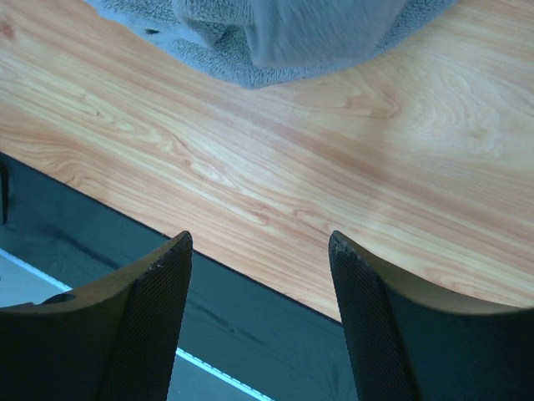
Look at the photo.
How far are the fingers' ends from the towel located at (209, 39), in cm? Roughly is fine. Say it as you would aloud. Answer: eleven centimetres
